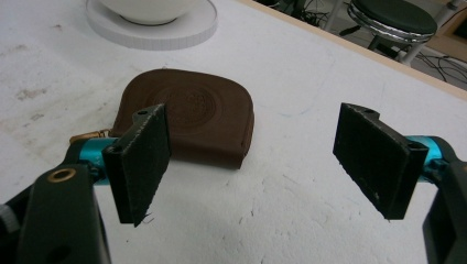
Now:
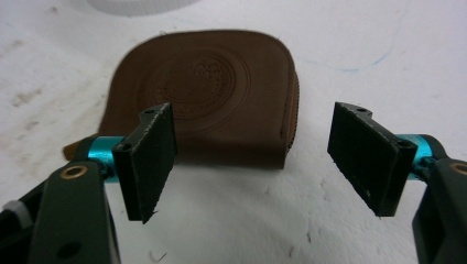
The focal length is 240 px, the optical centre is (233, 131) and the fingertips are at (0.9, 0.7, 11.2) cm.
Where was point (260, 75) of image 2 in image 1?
[231, 107]
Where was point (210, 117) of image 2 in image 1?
[197, 128]
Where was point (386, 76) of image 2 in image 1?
[307, 123]
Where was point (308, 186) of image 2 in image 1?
[254, 182]
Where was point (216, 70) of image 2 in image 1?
[202, 100]
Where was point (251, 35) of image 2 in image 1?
[227, 81]
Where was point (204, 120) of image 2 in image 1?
[192, 129]
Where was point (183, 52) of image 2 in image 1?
[179, 83]
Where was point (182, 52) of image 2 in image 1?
[178, 83]
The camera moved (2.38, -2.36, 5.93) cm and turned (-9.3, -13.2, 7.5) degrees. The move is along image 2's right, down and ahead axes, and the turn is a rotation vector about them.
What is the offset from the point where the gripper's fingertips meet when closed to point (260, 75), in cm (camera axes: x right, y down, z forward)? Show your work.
In image 1: (231, 107)
Lens distortion: small
With the camera's turn undone = (231, 107) rotated by (9.3, 13.2, -7.5) degrees = (282, 62)
Shift in x = 282 - 260 = 22 px
Pixels from centre = 282 - 233 = 49 px
Depth = (focal length * move right - pixels from centre * move ahead) / shift = (240 * 2.38 - 49 * 5.93) / 22 = (571.2 - 290.57) / 22 = 280.63 / 22 = 12.8 cm
Right of the camera = (x - centre x) * depth / focal length = (260 - 233) * 12.8 / 240 = 1.4 cm
Down from the camera = (y - centre y) * depth / focal length = (75 - 131) * 12.8 / 240 = -3.0 cm
From the fingertips = (right, down, depth) - fingertips = (1.4, -3.0, 12.8) - (0.9, 0.7, 11.2) = (0.5, -3.7, 1.6) cm
Would the fingertips close on that exact spot? no
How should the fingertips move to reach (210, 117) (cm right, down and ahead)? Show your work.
In image 1: (197, 128)
Lens distortion: small
With the camera's turn undone = (197, 128) rotated by (9.3, 13.2, -7.5) degrees = (250, 90)
Shift in x = 250 - 210 = 40 px
Pixels from centre = 250 - 233 = 17 px
Depth = (focal length * move right - pixels from centre * move ahead) / shift = (240 * 2.38 - 17 * 5.93) / 40 = (571.2 - 100.81) / 40 = 470.39 / 40 = 11.8 cm
Right of the camera = (x - centre x) * depth / focal length = (210 - 233) * 11.8 / 240 = -1.1 cm
Down from the camera = (y - centre y) * depth / focal length = (117 - 131) * 11.8 / 240 = -0.7 cm
From the fingertips = (right, down, depth) - fingertips = (-1.1, -0.7, 11.8) - (0.9, 0.7, 11.2) = (-2.0, -1.4, 0.6) cm
Would the fingertips close on that exact spot? maybe
